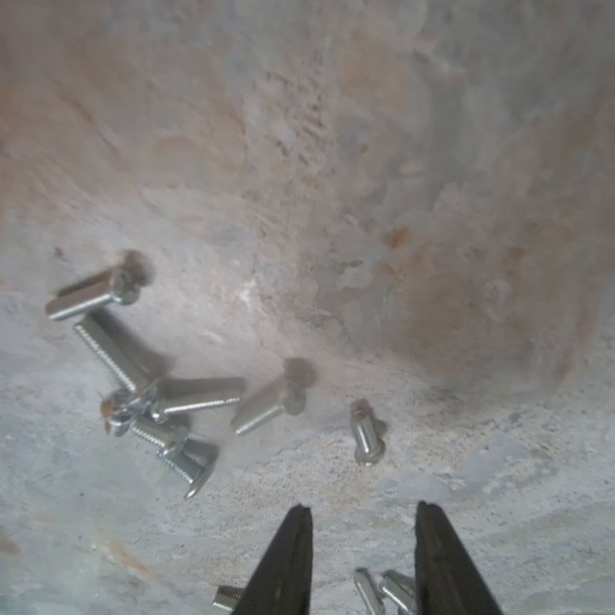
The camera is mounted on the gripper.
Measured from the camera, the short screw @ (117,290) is 9 centimeters away.
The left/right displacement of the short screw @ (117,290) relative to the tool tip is 5 centimeters to the left.
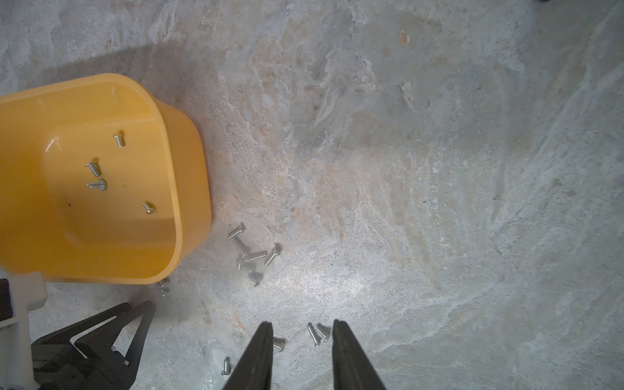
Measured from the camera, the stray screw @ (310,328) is 25 centimeters away.
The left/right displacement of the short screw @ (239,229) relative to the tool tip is 7 centimeters to the left.
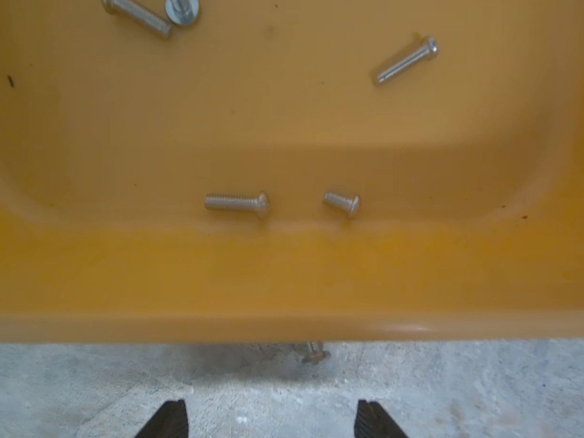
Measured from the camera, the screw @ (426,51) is 11 centimeters away.
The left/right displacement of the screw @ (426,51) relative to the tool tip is 5 centimeters to the right.
